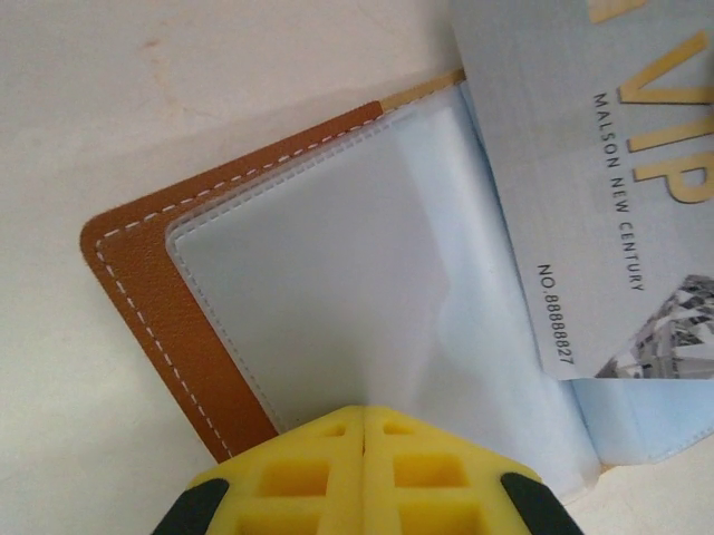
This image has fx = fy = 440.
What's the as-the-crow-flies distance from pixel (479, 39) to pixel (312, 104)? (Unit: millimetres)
About 33 mm.
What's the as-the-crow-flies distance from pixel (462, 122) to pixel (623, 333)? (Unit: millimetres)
About 53 mm.
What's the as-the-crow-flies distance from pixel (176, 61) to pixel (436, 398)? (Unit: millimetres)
About 85 mm.
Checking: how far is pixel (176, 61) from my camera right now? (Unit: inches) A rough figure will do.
About 3 in.
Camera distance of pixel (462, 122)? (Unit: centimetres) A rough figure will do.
About 9 cm.
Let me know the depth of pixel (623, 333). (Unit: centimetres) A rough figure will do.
About 9 cm.
